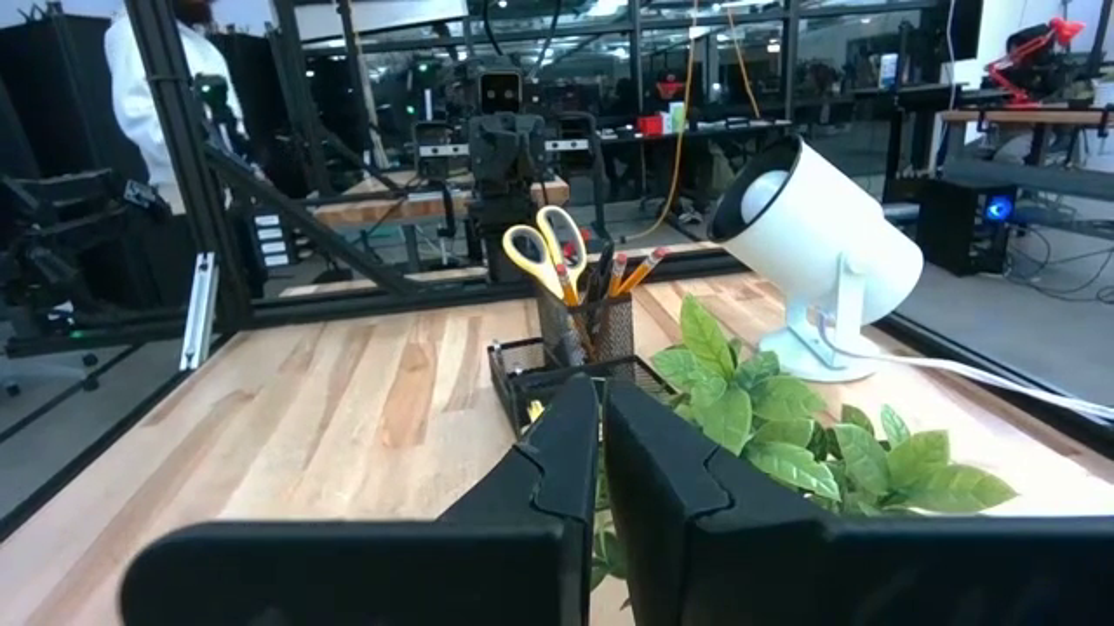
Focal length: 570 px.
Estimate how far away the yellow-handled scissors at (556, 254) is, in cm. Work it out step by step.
True size: about 6.8 cm
Edge pixels: (528, 226), (579, 276)
Size in the image = sqrt((579 - 528)^2 + (276 - 226)^2) = 71 px
Distance = focal length * true size / size in the image = 570 * 6.8 / 71 = 54.6 cm
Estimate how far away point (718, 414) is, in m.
0.160
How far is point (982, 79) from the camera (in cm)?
326.1
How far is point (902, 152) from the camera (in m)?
3.785
